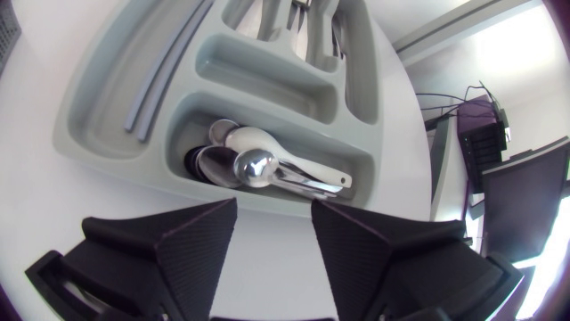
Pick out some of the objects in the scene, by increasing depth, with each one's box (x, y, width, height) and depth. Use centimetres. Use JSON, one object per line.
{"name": "gray chopstick", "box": [124, 2, 77, 130], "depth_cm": 12.9}
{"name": "metal spoon", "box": [197, 146, 45, 42], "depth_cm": 13.4}
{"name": "gray chopstick", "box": [137, 0, 76, 142], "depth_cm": 14.1}
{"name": "metal spoon", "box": [233, 149, 103, 50], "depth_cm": 14.6}
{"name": "metal spoon", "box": [208, 119, 32, 27], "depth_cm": 14.8}
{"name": "white plastic spoon", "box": [225, 128, 127, 60], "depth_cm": 15.6}
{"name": "gray cutlery tray", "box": [53, 0, 330, 214], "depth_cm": 18.0}

